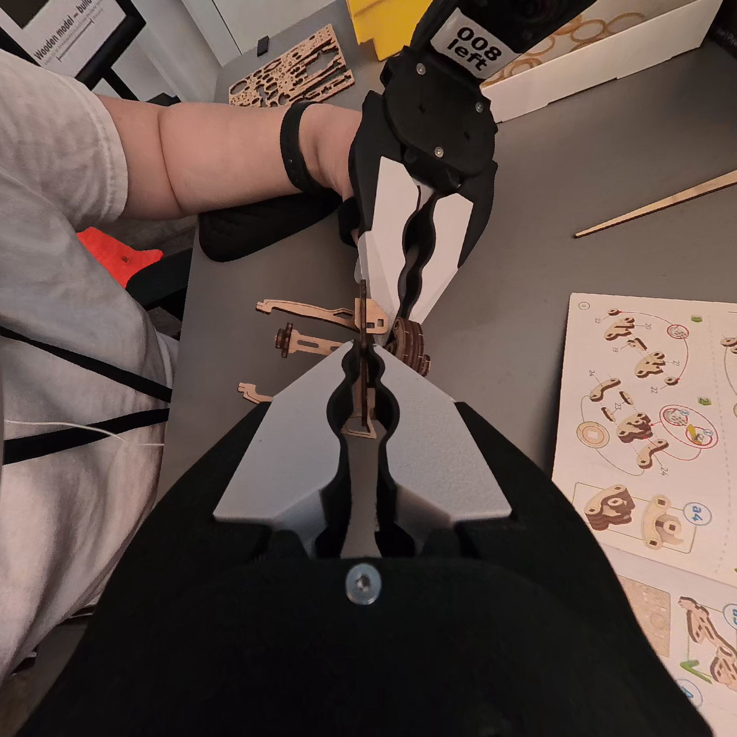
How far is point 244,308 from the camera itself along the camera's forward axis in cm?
31.1

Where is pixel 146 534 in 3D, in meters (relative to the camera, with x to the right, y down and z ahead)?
(-0.044, 0.033, 0.061)

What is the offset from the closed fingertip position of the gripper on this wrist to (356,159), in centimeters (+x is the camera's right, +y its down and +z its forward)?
(-0.5, -9.5, 0.8)

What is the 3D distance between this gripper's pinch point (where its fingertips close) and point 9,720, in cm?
109.4

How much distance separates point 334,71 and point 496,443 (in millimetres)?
525

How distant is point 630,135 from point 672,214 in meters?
0.083

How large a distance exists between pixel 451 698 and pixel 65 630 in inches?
22.78

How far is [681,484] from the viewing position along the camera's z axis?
15.1cm

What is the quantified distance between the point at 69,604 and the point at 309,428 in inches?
12.62

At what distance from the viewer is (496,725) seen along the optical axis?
0.037 meters

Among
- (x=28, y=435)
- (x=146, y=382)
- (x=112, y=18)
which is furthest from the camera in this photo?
(x=112, y=18)

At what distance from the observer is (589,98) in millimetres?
264

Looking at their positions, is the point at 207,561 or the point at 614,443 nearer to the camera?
the point at 207,561

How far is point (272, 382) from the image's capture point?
0.880ft

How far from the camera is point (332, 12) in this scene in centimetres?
47.4

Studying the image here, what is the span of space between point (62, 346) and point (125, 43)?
759mm

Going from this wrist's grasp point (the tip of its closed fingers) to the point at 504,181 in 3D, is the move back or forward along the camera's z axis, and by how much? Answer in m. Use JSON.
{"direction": "forward", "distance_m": 0.111}

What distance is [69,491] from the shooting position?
229 mm

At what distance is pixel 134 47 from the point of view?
1.826 m

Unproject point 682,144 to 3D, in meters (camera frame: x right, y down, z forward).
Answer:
(0.228, -0.163, 0.225)

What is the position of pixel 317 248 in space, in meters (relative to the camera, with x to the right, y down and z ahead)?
(-0.051, -0.119, 0.308)

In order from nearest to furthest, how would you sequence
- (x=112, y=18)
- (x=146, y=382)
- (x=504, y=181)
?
(x=504, y=181)
(x=146, y=382)
(x=112, y=18)

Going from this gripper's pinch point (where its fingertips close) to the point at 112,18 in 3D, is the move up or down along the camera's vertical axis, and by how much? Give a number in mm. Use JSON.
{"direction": "up", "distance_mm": 644}

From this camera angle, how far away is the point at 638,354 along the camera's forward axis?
18.4cm

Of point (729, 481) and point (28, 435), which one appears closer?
point (729, 481)

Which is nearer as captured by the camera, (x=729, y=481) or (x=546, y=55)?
(x=729, y=481)

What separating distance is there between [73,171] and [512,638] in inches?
15.87
